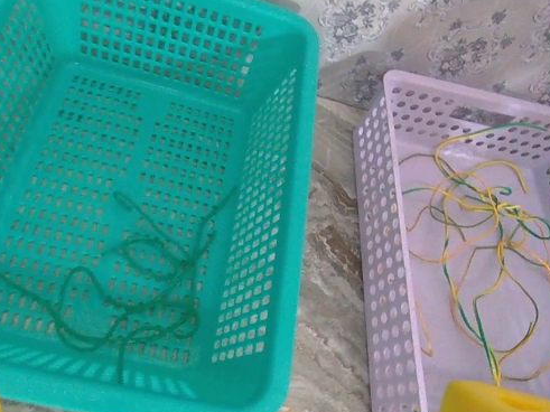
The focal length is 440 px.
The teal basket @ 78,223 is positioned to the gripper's left.
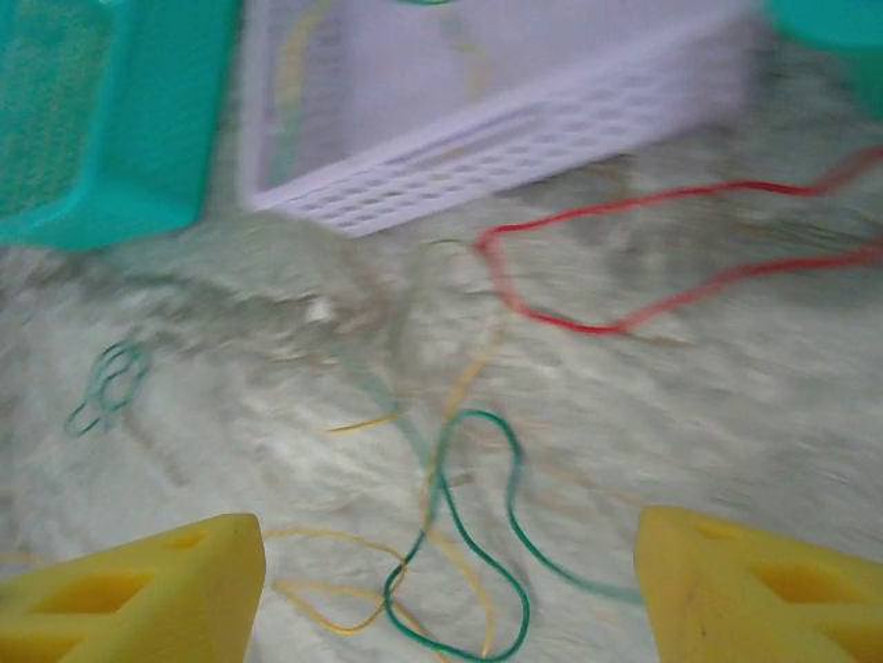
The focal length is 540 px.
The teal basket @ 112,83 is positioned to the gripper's left.
